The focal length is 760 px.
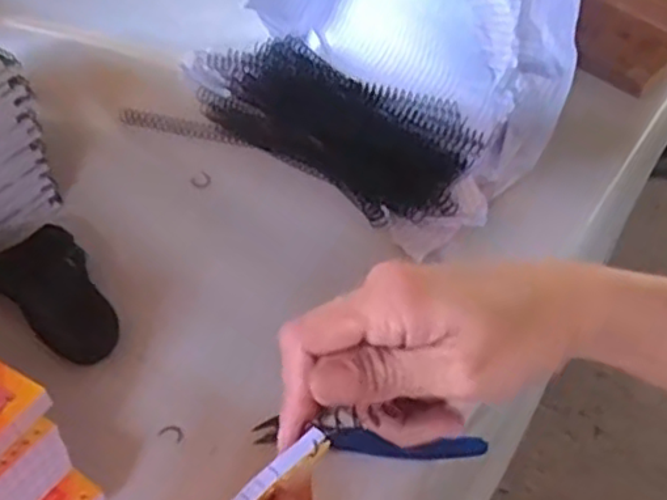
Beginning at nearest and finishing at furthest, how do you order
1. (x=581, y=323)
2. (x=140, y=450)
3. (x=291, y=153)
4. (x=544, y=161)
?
(x=581, y=323), (x=140, y=450), (x=291, y=153), (x=544, y=161)

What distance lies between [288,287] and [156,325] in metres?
0.087

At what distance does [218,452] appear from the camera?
0.417 m

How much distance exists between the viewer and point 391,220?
52.4 centimetres

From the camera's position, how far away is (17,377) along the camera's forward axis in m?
0.371

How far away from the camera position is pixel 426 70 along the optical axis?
24.48 inches

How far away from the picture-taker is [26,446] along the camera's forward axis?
14.34 inches

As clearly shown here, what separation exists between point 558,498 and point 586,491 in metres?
0.045

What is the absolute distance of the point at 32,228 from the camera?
53.6 centimetres

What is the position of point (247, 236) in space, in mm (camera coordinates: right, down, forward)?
(-60, -10, 529)

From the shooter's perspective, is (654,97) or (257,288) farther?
(654,97)

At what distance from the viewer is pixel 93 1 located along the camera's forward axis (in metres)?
0.755

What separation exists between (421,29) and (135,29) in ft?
0.946

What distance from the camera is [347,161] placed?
1.898 feet

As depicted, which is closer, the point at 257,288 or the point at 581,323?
the point at 581,323

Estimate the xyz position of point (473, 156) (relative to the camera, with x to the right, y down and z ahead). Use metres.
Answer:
(0.105, -0.070, 0.563)

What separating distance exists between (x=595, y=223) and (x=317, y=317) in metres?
0.520

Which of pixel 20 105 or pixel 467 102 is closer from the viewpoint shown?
pixel 20 105

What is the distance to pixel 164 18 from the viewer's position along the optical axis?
73.5cm

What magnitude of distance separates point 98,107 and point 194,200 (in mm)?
130

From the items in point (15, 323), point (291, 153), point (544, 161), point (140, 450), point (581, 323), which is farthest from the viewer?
point (544, 161)

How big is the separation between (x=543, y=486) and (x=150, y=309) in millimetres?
904

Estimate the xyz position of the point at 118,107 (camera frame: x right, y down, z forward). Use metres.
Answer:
(-0.170, -0.113, 0.609)
